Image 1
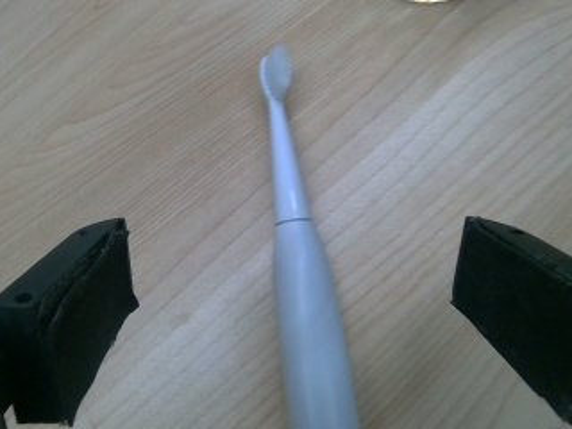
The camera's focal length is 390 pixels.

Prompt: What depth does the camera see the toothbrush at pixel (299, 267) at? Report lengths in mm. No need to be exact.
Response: 150 mm

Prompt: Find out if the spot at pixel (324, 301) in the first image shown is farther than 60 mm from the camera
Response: Yes

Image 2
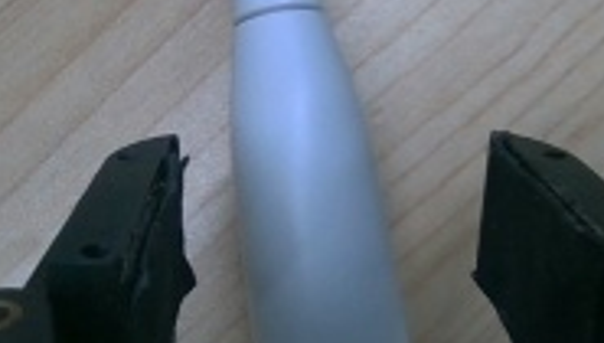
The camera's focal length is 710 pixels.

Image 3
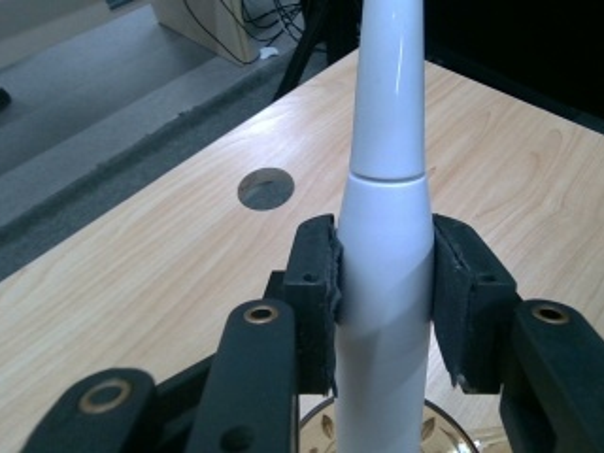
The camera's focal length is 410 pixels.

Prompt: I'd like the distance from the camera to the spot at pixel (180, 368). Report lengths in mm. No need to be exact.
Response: 273 mm

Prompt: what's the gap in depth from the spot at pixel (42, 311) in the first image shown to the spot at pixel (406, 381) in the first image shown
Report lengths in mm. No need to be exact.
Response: 97 mm

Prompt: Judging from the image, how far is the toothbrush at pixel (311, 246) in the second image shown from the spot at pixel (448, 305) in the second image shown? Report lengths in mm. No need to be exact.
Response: 34 mm

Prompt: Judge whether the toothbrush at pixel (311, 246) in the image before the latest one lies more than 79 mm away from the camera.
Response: Yes

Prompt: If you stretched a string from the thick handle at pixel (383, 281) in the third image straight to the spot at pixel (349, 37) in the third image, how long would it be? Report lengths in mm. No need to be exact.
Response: 1438 mm

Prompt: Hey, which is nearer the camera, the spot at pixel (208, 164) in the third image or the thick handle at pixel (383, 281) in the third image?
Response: The thick handle at pixel (383, 281) in the third image

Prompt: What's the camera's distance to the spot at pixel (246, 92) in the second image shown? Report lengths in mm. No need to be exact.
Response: 117 mm

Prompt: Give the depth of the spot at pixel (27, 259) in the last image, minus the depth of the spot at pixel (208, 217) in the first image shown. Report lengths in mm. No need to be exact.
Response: 936 mm

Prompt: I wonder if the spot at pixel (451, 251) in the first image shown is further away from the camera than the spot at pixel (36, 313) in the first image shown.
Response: Yes

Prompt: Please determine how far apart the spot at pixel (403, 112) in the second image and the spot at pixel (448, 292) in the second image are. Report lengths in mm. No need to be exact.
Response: 34 mm

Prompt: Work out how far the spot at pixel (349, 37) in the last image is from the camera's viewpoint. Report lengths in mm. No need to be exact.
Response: 1364 mm

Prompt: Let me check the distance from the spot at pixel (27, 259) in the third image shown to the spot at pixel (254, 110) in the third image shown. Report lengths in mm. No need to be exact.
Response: 772 mm

